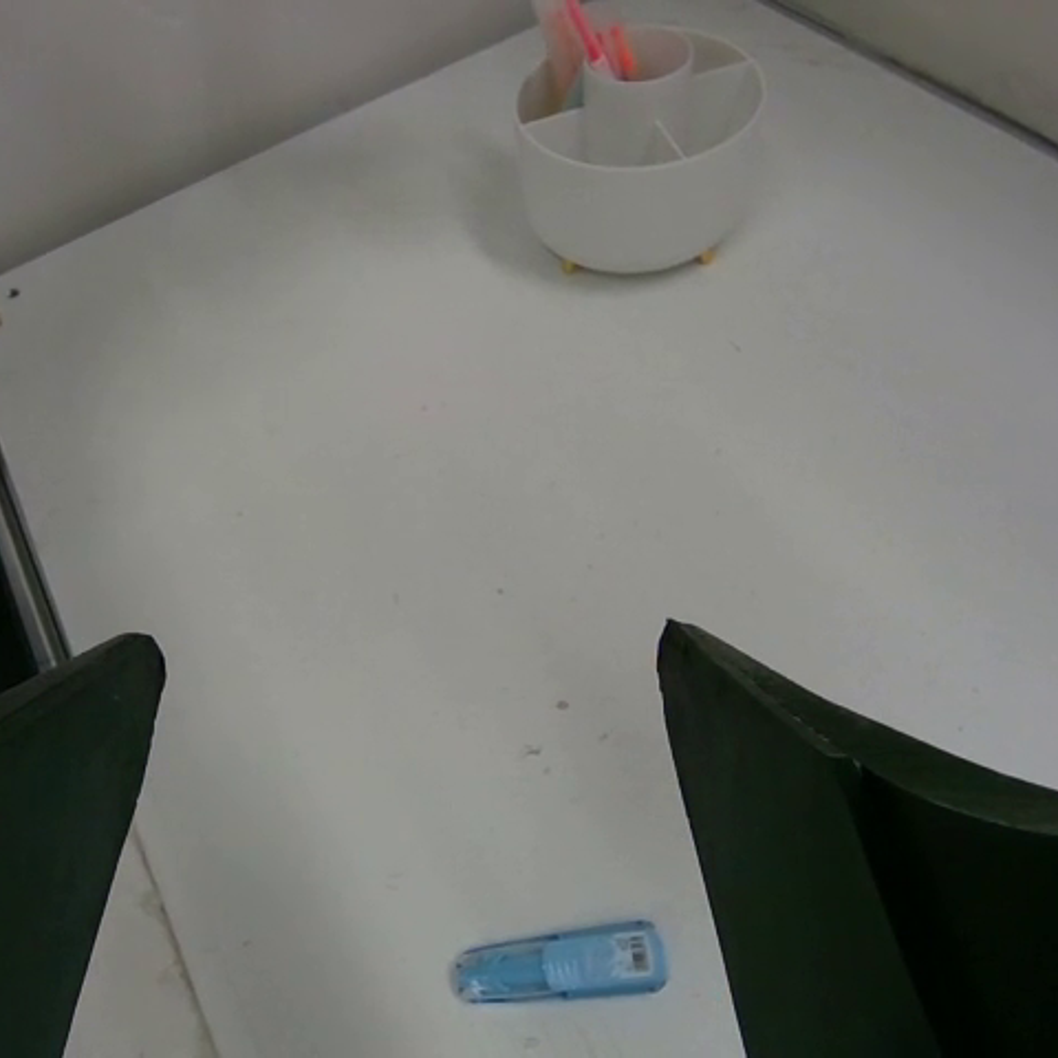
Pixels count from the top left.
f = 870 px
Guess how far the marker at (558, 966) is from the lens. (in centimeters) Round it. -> 35
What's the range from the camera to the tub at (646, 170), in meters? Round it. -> 0.48
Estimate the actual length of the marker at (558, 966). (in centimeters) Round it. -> 9
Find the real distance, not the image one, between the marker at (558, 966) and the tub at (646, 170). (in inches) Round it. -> 16
